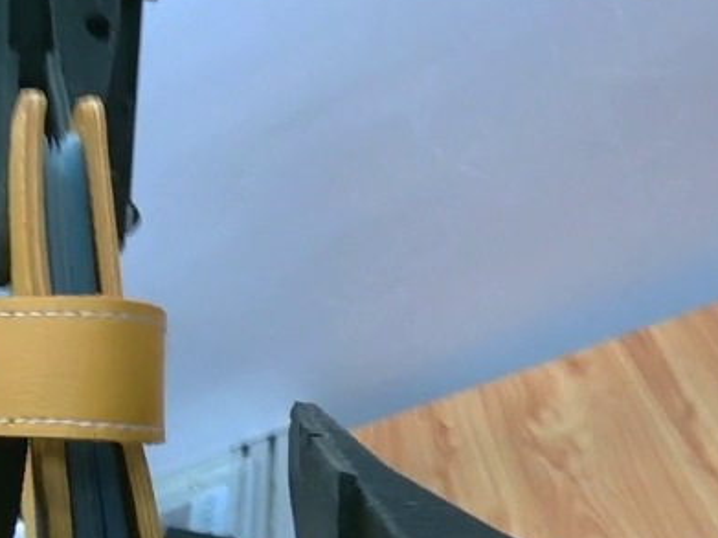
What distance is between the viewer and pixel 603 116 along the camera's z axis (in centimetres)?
66.2

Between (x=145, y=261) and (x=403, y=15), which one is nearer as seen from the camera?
(x=403, y=15)

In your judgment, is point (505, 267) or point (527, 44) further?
point (505, 267)

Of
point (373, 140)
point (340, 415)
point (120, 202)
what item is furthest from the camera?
point (340, 415)

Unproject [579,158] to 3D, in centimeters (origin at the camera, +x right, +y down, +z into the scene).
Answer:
(16.7, -8.5, 67.6)

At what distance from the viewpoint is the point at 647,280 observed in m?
0.722

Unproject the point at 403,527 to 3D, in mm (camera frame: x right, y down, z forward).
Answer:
(5, 28, 88)

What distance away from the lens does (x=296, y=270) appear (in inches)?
27.69

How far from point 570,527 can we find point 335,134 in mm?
337

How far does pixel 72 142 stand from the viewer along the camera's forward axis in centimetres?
13.7

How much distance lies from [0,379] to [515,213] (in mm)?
613

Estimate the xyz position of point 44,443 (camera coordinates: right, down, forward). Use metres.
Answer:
(-0.047, 0.026, 0.112)

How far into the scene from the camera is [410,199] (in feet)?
2.235

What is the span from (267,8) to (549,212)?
0.923 ft

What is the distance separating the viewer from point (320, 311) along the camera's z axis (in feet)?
2.368

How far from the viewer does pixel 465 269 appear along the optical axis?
71.1 centimetres

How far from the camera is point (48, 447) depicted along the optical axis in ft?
0.369

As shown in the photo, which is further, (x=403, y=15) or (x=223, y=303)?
(x=223, y=303)

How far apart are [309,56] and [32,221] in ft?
1.712

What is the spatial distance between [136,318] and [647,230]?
64.5 centimetres

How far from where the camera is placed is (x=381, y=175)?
0.670 m

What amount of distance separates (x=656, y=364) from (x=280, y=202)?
0.320m

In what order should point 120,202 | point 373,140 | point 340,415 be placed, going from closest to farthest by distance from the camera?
point 120,202 → point 373,140 → point 340,415
